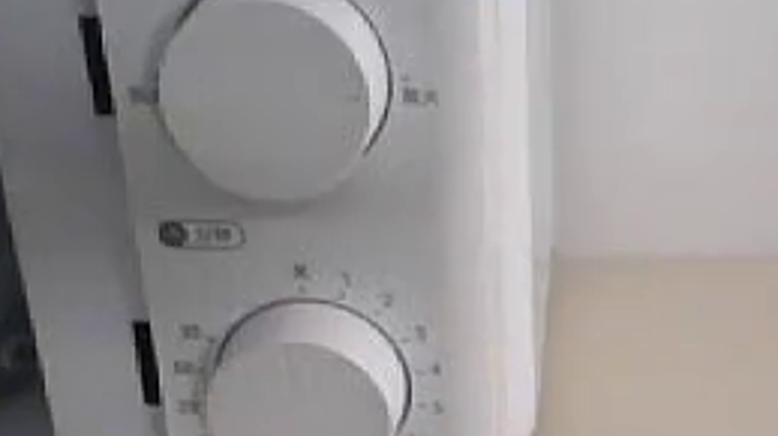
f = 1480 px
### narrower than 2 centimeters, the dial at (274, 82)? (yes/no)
No.

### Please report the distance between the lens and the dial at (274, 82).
30.2 centimeters.

